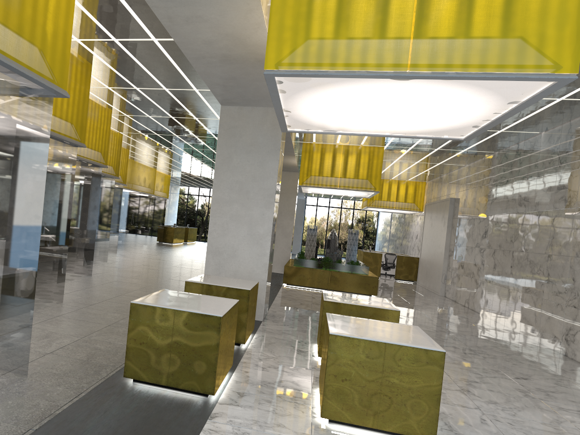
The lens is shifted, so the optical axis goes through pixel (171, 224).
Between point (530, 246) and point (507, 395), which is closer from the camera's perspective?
point (507, 395)

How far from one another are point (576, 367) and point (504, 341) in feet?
7.12

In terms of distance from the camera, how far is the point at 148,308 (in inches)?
259

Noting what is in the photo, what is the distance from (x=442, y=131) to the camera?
25.1ft

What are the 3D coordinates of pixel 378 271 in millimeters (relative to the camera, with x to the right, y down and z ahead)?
(12164, 2727, 28554)

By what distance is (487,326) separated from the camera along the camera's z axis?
586 inches

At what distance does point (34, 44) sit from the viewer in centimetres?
582

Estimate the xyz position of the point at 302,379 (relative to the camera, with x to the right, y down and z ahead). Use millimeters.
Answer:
(2062, 2466, 7725)

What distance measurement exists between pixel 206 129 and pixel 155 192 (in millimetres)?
19593

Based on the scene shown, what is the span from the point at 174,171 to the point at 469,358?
29.0m

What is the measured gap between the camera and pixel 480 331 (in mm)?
13933

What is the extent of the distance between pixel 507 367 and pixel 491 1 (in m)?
8.03

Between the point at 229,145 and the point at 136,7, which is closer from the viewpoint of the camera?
the point at 136,7

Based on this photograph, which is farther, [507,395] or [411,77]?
[507,395]

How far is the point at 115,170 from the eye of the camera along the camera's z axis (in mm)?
21764

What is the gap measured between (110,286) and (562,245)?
40.2 feet

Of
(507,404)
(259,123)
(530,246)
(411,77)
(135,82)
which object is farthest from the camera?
(530,246)

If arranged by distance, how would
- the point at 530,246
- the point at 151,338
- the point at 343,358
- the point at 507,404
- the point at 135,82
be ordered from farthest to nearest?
1. the point at 530,246
2. the point at 135,82
3. the point at 507,404
4. the point at 151,338
5. the point at 343,358

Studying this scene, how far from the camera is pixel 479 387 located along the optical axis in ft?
27.2

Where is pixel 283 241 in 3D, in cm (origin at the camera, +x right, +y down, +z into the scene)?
(584, 88, 2545)

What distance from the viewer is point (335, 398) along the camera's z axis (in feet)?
19.3

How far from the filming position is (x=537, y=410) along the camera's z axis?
24.2 feet

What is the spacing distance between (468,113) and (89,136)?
445 inches
